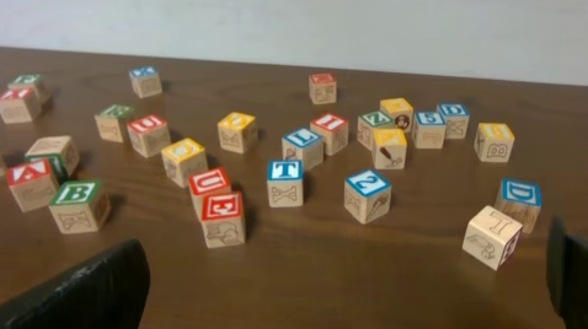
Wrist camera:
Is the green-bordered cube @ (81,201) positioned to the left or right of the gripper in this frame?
Left
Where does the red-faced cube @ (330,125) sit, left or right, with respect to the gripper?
Left
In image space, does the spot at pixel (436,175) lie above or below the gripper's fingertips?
Above
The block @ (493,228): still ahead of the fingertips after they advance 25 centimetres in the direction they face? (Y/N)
N
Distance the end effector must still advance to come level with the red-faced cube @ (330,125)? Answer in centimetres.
Approx. 30.9 centimetres
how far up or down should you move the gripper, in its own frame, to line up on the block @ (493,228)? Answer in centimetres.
Down 12.0 centimetres
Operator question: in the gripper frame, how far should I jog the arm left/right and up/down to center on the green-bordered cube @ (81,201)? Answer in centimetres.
Left 20.6 centimetres, down 10.8 centimetres
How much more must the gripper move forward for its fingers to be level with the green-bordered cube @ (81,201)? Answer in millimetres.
Approx. 185 millimetres
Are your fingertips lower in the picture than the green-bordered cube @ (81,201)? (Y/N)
Y
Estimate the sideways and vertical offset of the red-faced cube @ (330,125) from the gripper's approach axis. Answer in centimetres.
Left 1.7 centimetres, down 9.7 centimetres
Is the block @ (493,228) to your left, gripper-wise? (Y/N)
N
